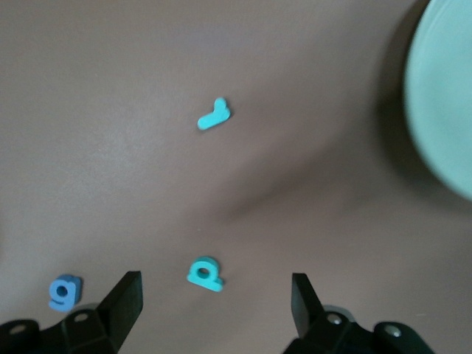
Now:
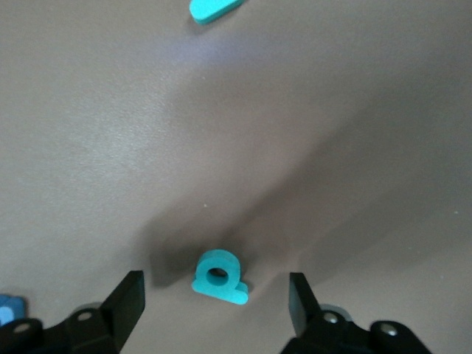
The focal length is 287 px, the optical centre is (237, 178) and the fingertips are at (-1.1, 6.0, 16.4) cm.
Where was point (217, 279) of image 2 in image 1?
[203, 275]
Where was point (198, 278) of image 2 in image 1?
[191, 273]
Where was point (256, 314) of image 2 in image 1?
[227, 298]
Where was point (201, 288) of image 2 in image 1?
[193, 280]
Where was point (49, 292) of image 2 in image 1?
[96, 275]
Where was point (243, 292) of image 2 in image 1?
[220, 284]
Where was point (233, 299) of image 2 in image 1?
[213, 288]
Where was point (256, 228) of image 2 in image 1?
[229, 245]
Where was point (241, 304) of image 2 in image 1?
[218, 291]
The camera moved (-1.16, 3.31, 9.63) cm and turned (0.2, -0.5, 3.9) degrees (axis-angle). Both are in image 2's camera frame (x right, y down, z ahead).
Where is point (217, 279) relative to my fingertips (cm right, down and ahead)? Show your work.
Same point in image 1: (203, 275)
Lens distortion: small
With the camera's turn undone = (203, 275) rotated by (-0.2, 0.5, -3.9) degrees = (212, 278)
Disparity in x = 212 − 217 = -5 px, too small to triangulate
Depth ≈ 15.5 cm
Right of the camera = (x − centre x) × depth ÷ focal length = (217 − 237) × 15.5 ÷ 287 = -1.1 cm
Down from the camera = (y − centre y) × depth ÷ focal length = (279 − 178) × 15.5 ÷ 287 = 5.5 cm
From the fingertips = (right, down, depth) − fingertips = (-1.1, 5.5, 15.5) − (-1.1, 6.0, 16.4) = (0.0, -0.5, -0.9) cm
Between the fingers? yes
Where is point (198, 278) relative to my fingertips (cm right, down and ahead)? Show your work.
Same point in image 1: (191, 273)
Lens distortion: small
With the camera's turn undone = (191, 273) rotated by (-0.2, 0.5, -3.9) degrees = (200, 277)
Disparity in x = 200 − 198 = 2 px, too small to triangulate
Depth ≈ 15.0 cm
Right of the camera = (x − centre x) × depth ÷ focal length = (198 − 237) × 15.0 ÷ 287 = -2.0 cm
Down from the camera = (y − centre y) × depth ÷ focal length = (278 − 178) × 15.0 ÷ 287 = 5.2 cm
From the fingertips = (right, down, depth) − fingertips = (-2.0, 5.2, 15.0) − (-1.1, 6.0, 16.4) = (-0.9, -0.8, -1.4) cm
Between the fingers? yes
